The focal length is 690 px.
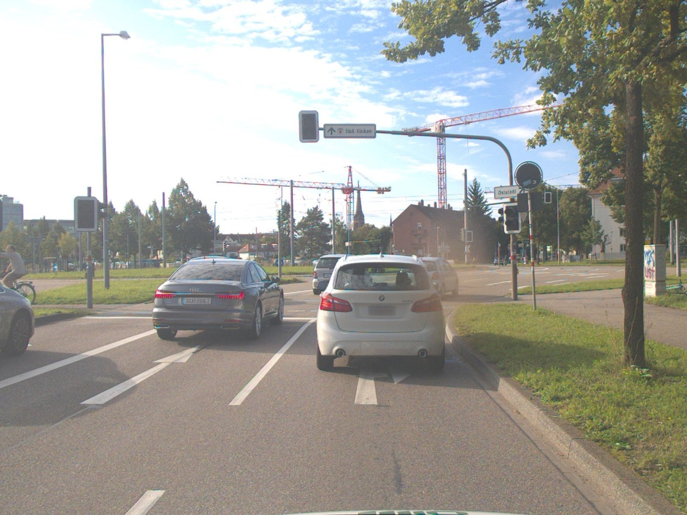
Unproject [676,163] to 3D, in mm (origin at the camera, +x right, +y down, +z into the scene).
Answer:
(14052, -3776, 28629)

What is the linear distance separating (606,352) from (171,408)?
19.3ft

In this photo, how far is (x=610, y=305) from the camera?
18.1m

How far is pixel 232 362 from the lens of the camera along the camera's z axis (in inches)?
405

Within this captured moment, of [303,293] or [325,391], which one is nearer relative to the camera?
[325,391]

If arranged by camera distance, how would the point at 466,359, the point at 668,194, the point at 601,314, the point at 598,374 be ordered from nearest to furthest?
the point at 598,374 → the point at 466,359 → the point at 601,314 → the point at 668,194

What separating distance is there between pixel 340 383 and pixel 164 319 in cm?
460

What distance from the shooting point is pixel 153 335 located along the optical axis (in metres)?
13.8

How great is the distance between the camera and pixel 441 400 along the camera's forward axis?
7.58m

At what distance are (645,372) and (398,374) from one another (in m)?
3.11

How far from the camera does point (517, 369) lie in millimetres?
8338

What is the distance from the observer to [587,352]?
9.48m

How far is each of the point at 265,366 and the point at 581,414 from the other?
516 centimetres

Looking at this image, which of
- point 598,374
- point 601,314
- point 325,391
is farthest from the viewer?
point 601,314

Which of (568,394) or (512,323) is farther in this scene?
(512,323)

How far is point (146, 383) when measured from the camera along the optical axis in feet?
28.3

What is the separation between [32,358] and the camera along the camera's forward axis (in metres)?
10.8

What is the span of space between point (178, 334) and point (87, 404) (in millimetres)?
4637

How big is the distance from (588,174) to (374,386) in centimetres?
2669

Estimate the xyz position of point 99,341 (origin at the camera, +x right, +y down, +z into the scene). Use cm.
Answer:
(-443, 146, 1285)

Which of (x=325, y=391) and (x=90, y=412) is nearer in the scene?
(x=90, y=412)

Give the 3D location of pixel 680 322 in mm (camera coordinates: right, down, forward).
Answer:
(6497, 1200, 13100)

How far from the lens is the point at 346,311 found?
8895 millimetres
